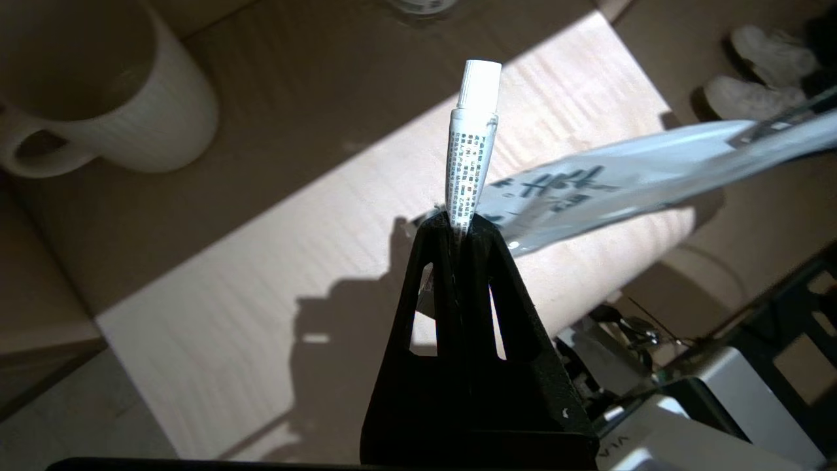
Q: Jaw opening for the small white tube at <473, 136>? Round it. Reply in plain English.
A: Close to 0.01 m.
Q: Distance from camera: which is greater, the small white tube at <473, 136> or the white mug at <98, 84>? Reply in plain English.
A: Looks like the white mug.
Q: Between the small white tube at <473, 136> and the white mug at <98, 84>, what's the distance? Round it. Reply in plain English.
A: My estimate is 0.29 m.
